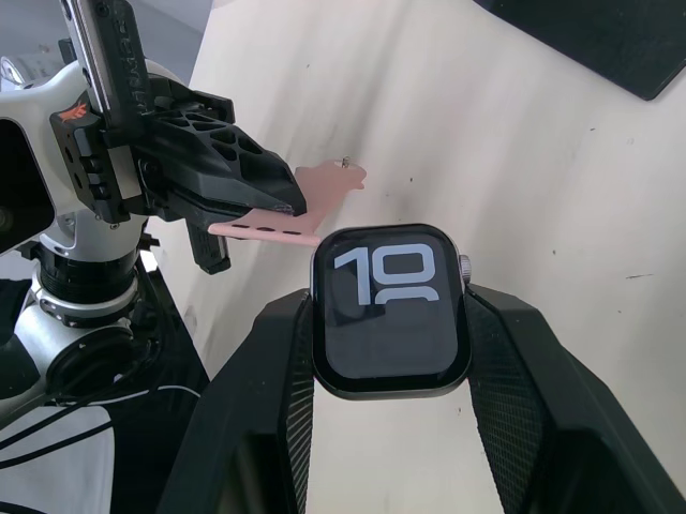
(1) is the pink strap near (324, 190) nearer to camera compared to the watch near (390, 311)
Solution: no
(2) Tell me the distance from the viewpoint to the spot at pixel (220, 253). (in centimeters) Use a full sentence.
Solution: The spot at pixel (220, 253) is at a depth of 20.2 cm.
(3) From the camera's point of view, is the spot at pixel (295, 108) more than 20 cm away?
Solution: yes
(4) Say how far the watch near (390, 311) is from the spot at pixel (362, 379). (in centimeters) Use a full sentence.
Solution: Measured point to point, the watch near (390, 311) and the spot at pixel (362, 379) are 1.6 cm apart.
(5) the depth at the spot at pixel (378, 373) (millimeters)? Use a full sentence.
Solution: Seen from the camera, the spot at pixel (378, 373) lies at a depth of 89 mm.
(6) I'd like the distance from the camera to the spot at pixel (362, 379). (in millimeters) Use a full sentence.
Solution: In this image, the depth of the spot at pixel (362, 379) is roughly 89 mm.
